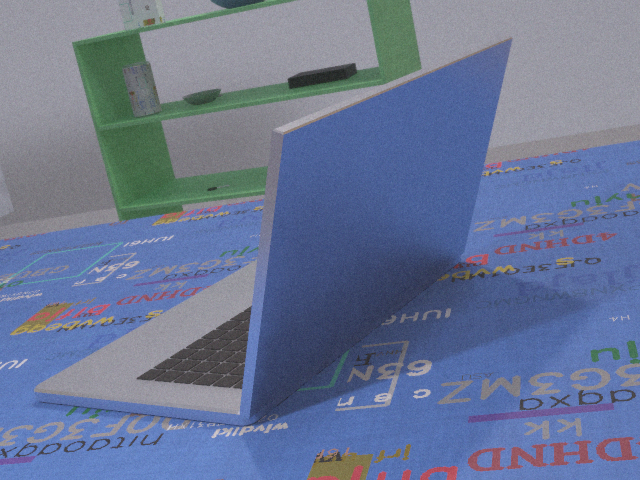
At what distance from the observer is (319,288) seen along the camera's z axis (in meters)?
0.657

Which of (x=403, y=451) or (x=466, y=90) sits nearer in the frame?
(x=403, y=451)

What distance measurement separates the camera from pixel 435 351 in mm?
702

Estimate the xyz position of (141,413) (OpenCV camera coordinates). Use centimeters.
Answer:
(-12.7, 12.3, 69.8)

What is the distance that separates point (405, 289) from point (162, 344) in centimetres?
20.3

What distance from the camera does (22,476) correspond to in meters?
0.643

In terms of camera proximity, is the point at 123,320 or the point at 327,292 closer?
the point at 327,292

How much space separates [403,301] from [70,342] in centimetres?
31.4

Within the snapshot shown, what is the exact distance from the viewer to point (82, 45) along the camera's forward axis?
7.400 ft

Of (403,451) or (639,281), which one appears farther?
(639,281)

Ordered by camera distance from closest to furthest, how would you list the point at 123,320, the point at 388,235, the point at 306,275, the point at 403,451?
the point at 403,451, the point at 306,275, the point at 388,235, the point at 123,320

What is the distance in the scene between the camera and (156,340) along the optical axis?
0.814 m

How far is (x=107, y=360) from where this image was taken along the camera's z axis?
0.791 m

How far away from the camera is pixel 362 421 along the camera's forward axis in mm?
618

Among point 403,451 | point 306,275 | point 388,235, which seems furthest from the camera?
point 388,235

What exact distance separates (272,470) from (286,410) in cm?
8.1

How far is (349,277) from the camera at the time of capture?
0.693 metres

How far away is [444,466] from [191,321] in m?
0.354

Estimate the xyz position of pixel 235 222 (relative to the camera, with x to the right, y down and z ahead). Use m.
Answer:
(-0.106, -0.022, 1.230)

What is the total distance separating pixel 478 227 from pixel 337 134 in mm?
415

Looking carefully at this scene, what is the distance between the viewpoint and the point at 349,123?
609 millimetres

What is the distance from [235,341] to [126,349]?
10.1 centimetres

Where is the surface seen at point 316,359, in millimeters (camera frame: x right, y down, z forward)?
(-2, 85, 695)
